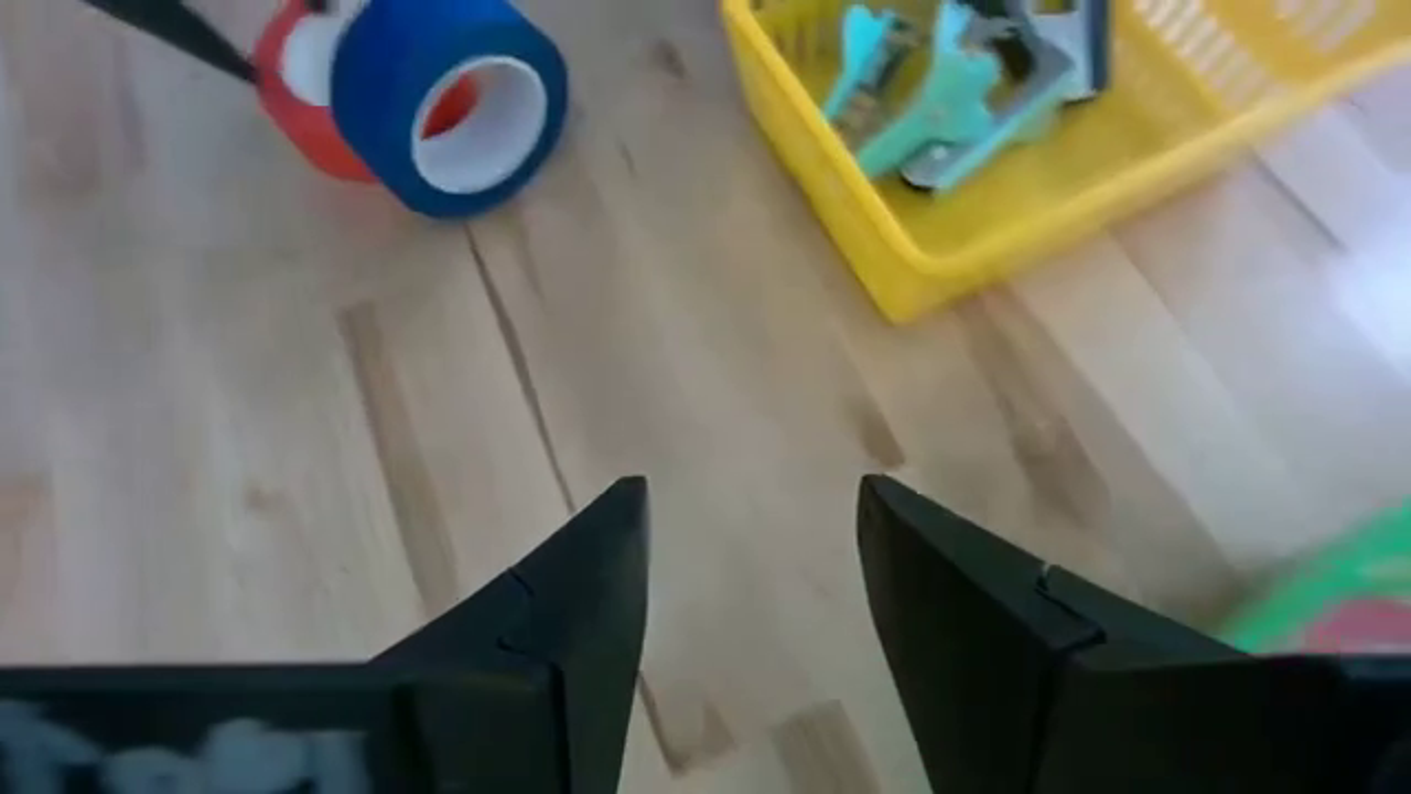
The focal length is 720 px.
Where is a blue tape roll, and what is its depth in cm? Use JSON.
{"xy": [413, 43], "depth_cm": 17.2}
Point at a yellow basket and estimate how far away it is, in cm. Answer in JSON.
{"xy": [1226, 65], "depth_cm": 21.4}
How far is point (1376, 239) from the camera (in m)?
0.21
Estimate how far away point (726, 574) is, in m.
0.18
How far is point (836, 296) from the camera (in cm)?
20.9
